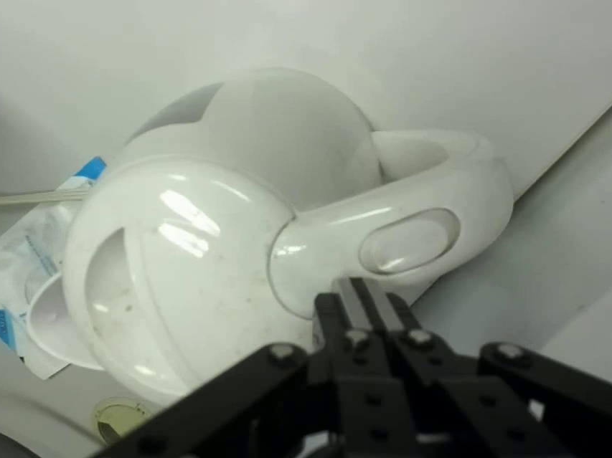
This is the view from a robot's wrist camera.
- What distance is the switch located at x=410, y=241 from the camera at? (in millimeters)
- In camera coordinates, the switch located at x=410, y=241 has a depth of 178 millimeters.
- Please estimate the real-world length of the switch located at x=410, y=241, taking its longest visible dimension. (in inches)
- The object referred to as the switch located at x=410, y=241 is roughly 1.4 inches long.
